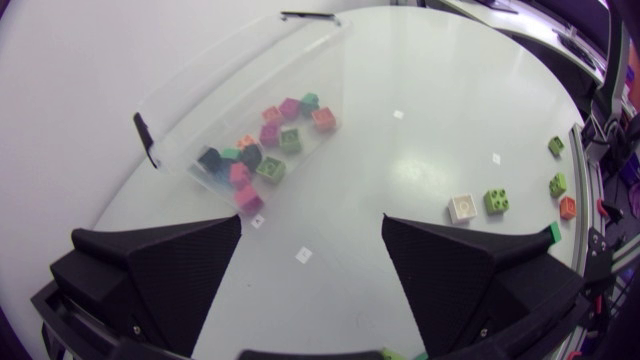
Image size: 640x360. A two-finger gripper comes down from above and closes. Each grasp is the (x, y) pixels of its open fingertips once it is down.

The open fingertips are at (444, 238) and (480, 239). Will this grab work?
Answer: No

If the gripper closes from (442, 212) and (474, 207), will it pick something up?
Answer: Yes

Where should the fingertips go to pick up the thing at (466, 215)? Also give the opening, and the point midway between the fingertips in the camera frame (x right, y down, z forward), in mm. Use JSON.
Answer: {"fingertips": [[438, 217], [479, 206]], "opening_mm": 69, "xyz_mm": [200, 65, 252]}

